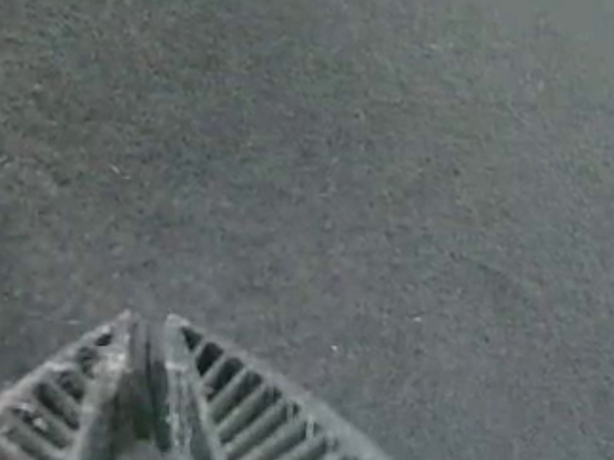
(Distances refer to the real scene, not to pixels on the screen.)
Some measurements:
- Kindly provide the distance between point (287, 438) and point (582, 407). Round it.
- Around 13 centimeters
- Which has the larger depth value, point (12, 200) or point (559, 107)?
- Point (559, 107)
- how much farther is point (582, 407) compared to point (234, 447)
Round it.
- Around 11 centimeters
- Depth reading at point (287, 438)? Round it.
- Around 11 centimeters
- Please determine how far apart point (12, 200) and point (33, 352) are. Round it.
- Around 4 centimeters
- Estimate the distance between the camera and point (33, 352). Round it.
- Around 19 centimeters
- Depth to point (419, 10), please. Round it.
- Around 29 centimeters
